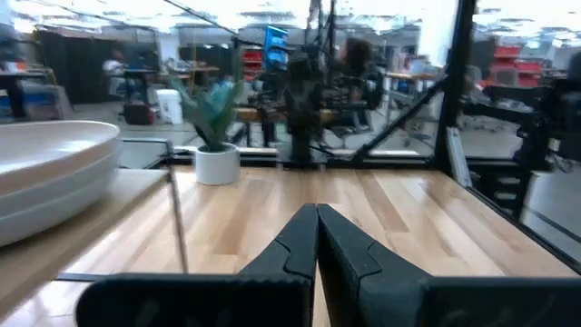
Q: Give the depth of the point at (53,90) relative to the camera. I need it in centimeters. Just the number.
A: 344.3
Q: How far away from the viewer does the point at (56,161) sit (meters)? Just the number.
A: 0.170
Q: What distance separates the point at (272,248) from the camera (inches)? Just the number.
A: 2.7
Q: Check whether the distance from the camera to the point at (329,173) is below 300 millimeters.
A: no
